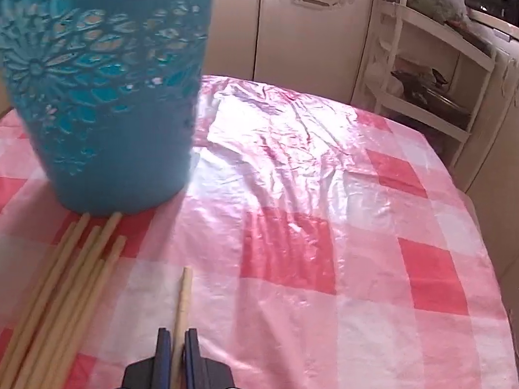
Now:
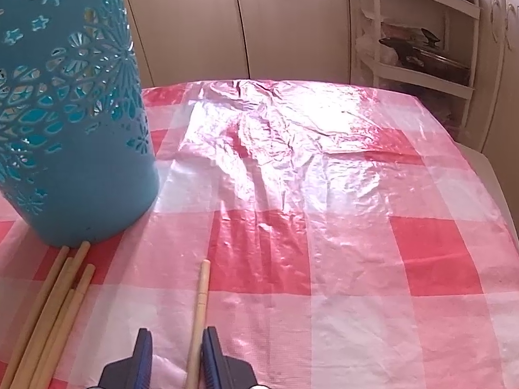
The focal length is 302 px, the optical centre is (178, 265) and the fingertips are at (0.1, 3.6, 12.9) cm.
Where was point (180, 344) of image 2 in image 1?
[221, 327]
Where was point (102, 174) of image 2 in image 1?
[155, 146]
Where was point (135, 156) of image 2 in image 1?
[185, 136]
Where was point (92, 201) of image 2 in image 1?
[136, 171]
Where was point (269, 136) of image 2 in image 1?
[295, 144]
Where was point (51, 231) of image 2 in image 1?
[78, 195]
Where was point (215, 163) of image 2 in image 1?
[246, 159]
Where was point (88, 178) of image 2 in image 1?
[141, 147]
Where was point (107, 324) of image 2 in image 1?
[144, 300]
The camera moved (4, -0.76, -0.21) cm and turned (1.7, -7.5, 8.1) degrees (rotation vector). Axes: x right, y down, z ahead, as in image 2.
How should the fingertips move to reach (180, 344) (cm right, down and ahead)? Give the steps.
Match in image 1: (221, 327)
Lens distortion: small
Without the rotation = (221, 327) rotated by (-1.7, 7.5, -8.1) degrees = (272, 329)
Disparity in x = 272 − 180 = 92 px
Pixels from centre = 272 − 178 = 94 px
Depth = (focal length × move right − pixels from centre × move ahead) ÷ disparity = (302 × 4 − 94 × (-0.21)) ÷ 92 = (1208 − (-19.74)) ÷ 92 = 1227.74 ÷ 92 = 13.3 cm
Right of the camera = (x − centre x) × depth ÷ focal length = (180 − 178) × 13.3 ÷ 302 = 0.1 cm
Down from the camera = (y − centre y) × depth ÷ focal length = (344 − 265) × 13.3 ÷ 302 = 3.5 cm
From the fingertips = (right, down, depth) − fingertips = (0.1, 3.5, 13.3) − (0.1, 3.6, 12.9) = (0.0, -0.1, 0.4) cm
Is that point where the fingertips would close? yes
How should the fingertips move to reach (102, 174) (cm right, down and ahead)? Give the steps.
Match in image 1: (155, 146)
Lens distortion: small
Without the rotation = (155, 146) rotated by (-1.7, 7.5, -8.1) degrees = (179, 158)
Disparity in x = 179 − 102 = 77 px
Pixels from centre = 179 − 178 = 1 px
Depth = (focal length × move right − pixels from centre × move ahead) ÷ disparity = (302 × 4 − 1 × (-0.21)) ÷ 77 = (1208 − (-0.21)) ÷ 77 = 1208.21 ÷ 77 = 15.7 cm
Right of the camera ≈ -4.2 cm
Down from the camera ≈ -5.0 cm
From the fingertips = (right, down, depth) − fingertips = (-4.2, -5.0, 15.7) − (0.1, 3.6, 12.9) = (-4.3, -8.6, 2.8) cm
Is that point where the fingertips would close? no
